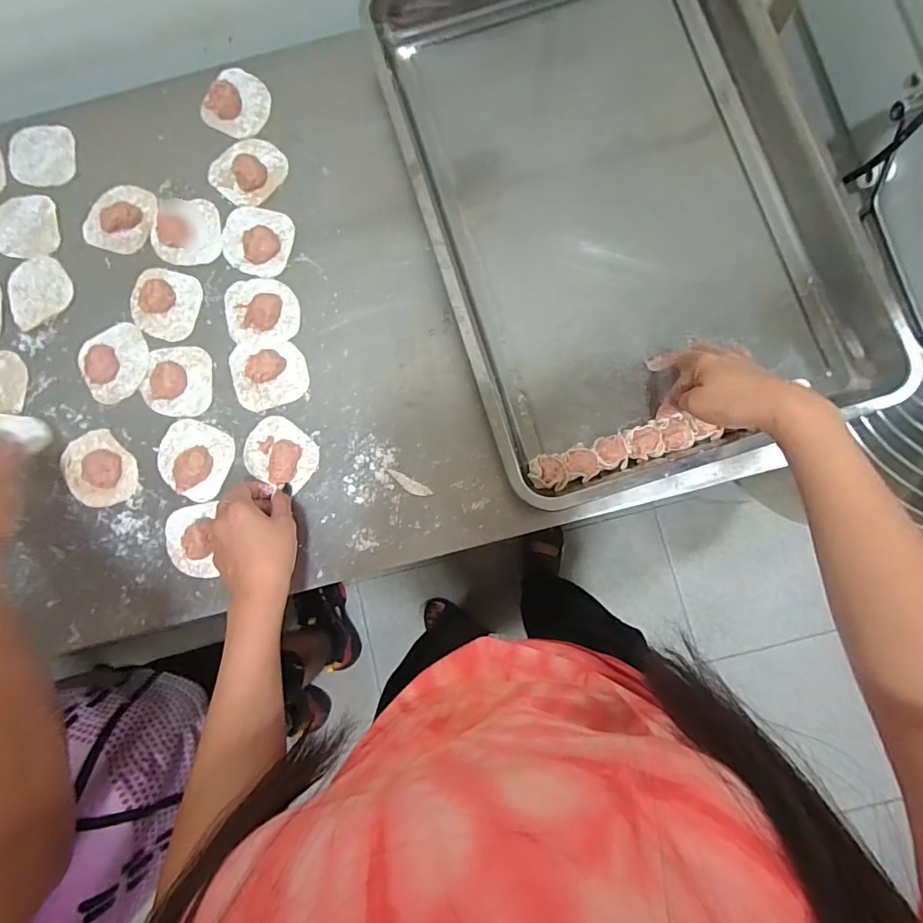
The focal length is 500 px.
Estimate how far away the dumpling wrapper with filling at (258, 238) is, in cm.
54.0
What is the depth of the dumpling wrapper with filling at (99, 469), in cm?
51.8
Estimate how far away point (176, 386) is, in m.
0.51
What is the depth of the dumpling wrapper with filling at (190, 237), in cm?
55.3
